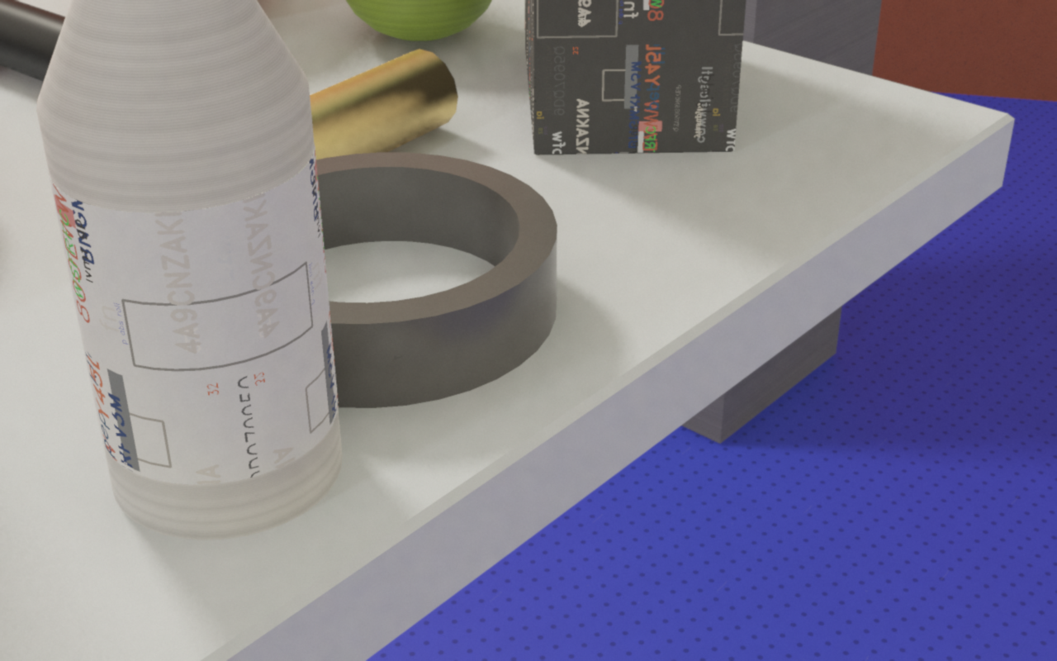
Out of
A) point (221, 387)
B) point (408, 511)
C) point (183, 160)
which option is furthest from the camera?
point (408, 511)

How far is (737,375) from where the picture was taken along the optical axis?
1.324 feet

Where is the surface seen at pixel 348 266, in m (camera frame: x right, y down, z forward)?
(-0.051, -0.018, 0.407)

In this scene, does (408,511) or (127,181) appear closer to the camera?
(127,181)

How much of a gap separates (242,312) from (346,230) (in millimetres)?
138

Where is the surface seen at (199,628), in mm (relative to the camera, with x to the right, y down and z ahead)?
(-65, 59, 282)

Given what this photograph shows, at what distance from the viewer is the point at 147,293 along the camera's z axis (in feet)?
0.896

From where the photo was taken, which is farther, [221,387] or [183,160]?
[221,387]

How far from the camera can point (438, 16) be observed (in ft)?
1.755

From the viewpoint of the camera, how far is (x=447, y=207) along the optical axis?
0.409 meters

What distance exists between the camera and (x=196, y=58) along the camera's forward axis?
257 mm

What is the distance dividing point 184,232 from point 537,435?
0.106 m

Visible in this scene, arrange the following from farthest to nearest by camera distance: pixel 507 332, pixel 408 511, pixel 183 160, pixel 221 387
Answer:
pixel 507 332
pixel 408 511
pixel 221 387
pixel 183 160

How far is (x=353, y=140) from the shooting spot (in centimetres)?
44.4

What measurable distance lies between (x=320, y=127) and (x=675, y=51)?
11.4 centimetres

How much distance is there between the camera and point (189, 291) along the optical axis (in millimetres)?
273

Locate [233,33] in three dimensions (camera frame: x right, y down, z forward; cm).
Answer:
(-5.4, -5.5, 26.2)

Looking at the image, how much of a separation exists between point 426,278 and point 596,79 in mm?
100

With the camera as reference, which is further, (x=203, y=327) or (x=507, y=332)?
(x=507, y=332)

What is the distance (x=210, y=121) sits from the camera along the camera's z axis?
0.259 meters

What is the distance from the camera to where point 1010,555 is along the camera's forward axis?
64.49 inches

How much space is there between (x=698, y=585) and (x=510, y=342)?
128.8 cm

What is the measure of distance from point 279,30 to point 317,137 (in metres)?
0.156
